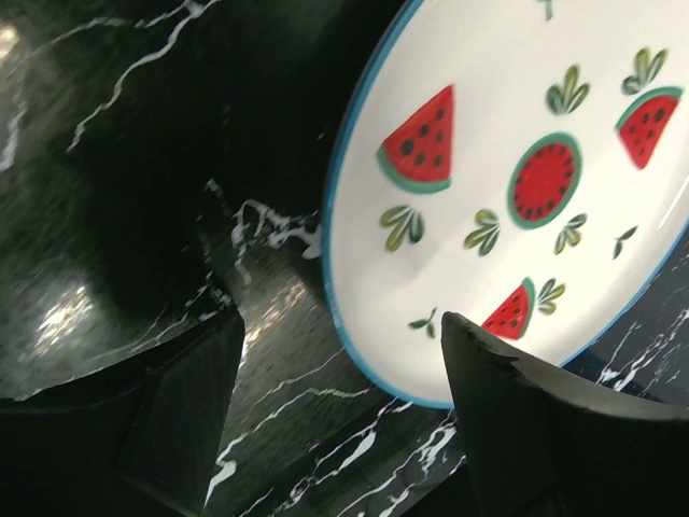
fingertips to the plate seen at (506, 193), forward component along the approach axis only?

2.0 in in the pointing direction.

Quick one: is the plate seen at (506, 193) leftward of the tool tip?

No.

